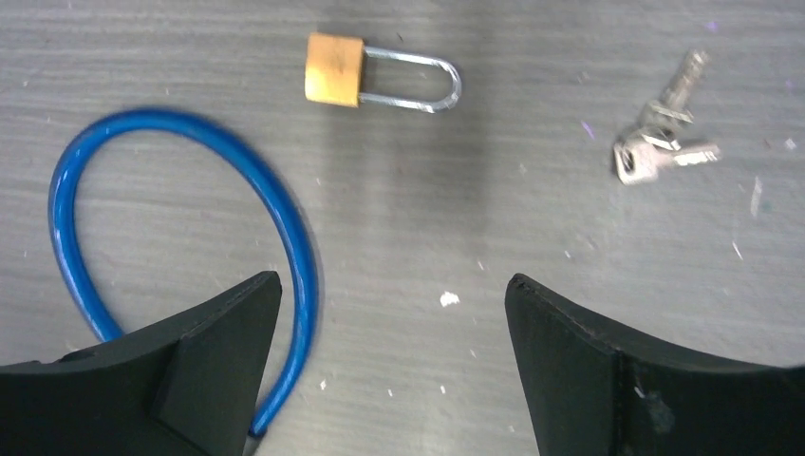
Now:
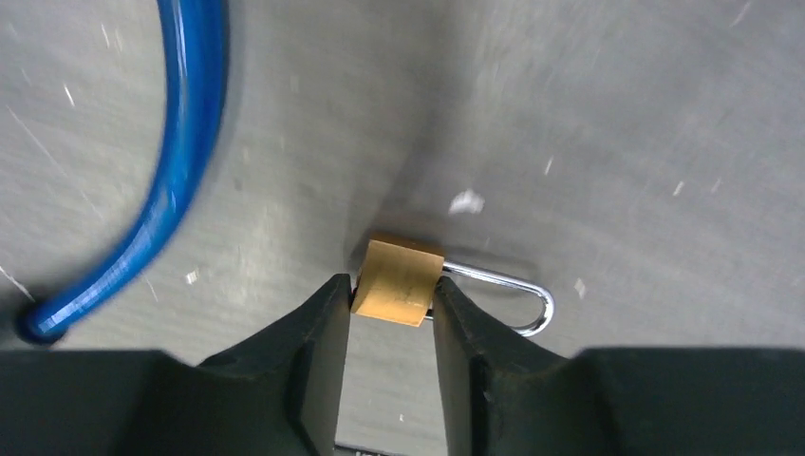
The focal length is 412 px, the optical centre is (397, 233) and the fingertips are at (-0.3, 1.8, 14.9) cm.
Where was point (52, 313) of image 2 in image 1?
[258, 420]
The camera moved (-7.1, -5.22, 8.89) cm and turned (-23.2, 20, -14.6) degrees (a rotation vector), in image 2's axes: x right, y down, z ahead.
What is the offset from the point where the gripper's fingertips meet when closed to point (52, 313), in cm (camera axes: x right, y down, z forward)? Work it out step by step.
In image 1: (258, 420)
Lens distortion: small
Corrected for the turn = (258, 420) rotated by (23.2, -20, 14.6) degrees = (60, 196)
Shift in y = 196 - 313 = -117 px
Pixels from centre = 196 - 233 = -37 px
Depth = (focal length * move down - pixels from centre * move ahead) / shift = (412 * (-5.22) - (-37) * 8.89) / (-117) = (-2150.64 - (-328.93)) / (-117) = -1821.71 / (-117) = 15.6 cm
Right of the camera: about -13.2 cm
Down from the camera: about 3.1 cm
Offset = (right, down, depth) - fingertips = (-13.2, 3.1, 15.6) - (-0.3, 1.8, 14.9) = (-12.9, 1.3, 0.7) cm
Would closing now pinch that exact spot? no
